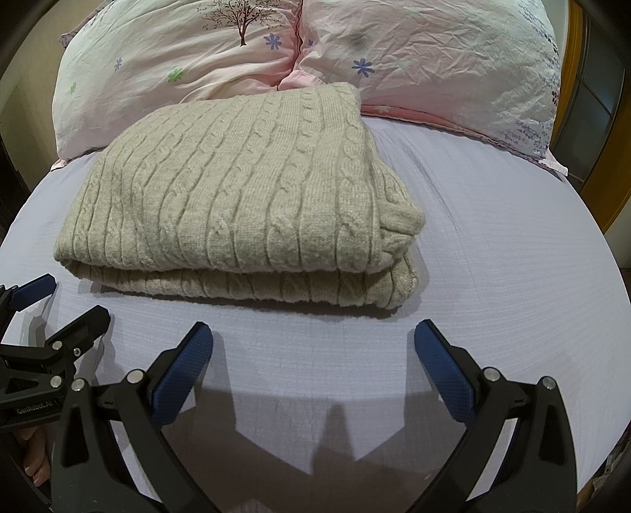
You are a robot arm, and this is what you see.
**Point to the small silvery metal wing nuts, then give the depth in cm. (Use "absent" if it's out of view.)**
absent

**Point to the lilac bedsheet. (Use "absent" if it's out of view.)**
493,244

